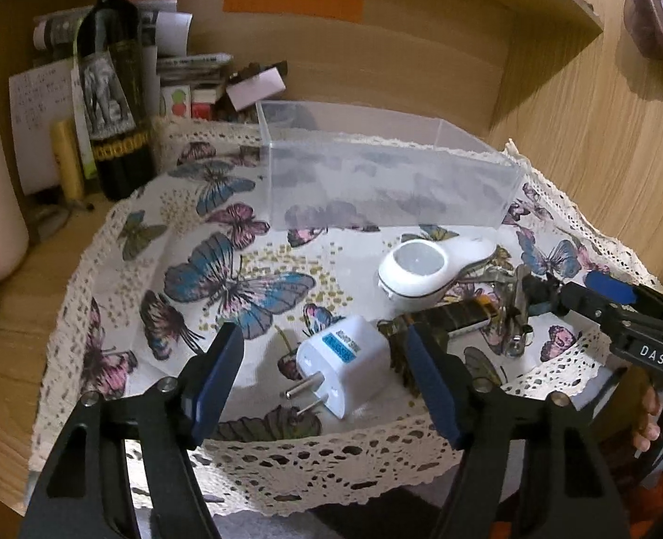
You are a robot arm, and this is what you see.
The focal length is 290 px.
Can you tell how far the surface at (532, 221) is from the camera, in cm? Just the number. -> 31.9
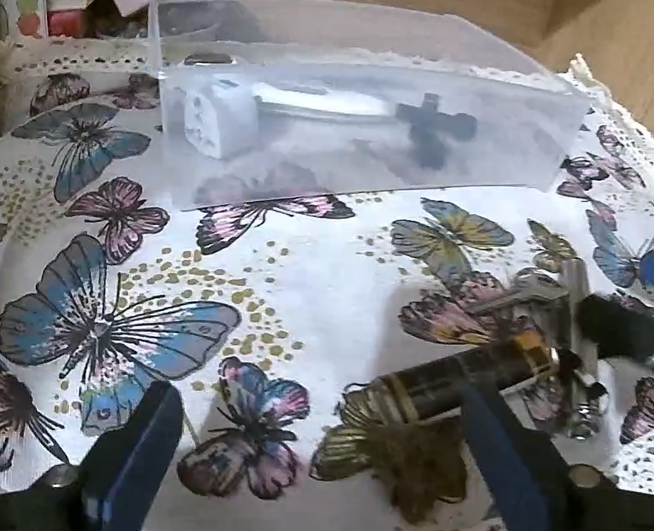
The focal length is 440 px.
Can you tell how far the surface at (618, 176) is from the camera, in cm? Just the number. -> 33.9
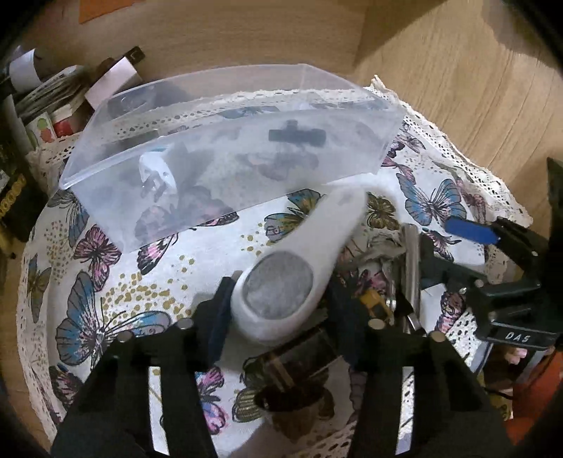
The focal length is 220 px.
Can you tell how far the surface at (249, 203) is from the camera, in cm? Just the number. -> 16.1
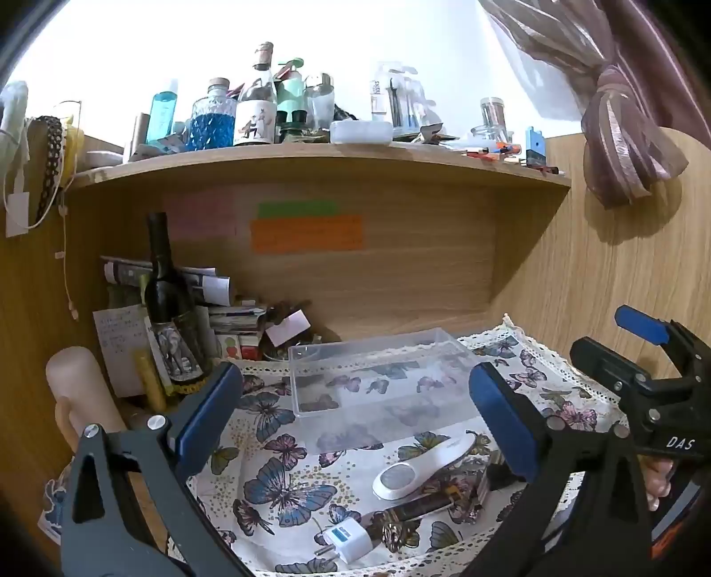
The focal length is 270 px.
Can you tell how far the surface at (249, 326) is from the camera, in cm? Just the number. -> 38.8
